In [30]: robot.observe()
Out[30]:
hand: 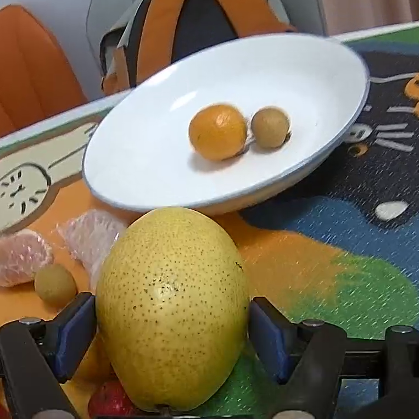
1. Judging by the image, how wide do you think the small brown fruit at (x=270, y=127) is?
2.5 cm
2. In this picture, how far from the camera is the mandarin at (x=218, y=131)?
25.7 cm
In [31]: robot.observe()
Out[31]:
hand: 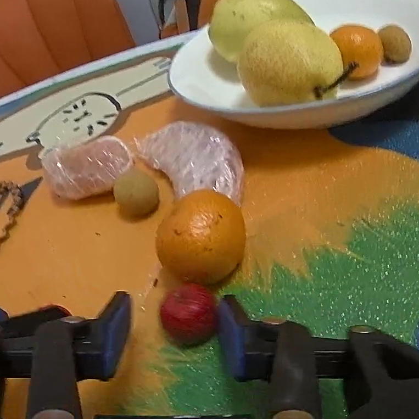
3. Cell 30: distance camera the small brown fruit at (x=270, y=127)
25.3 cm
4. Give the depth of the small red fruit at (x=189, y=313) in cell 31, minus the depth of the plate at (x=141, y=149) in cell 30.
-15.3 cm
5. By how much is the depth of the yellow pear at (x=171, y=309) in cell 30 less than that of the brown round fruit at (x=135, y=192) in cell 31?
11.9 cm
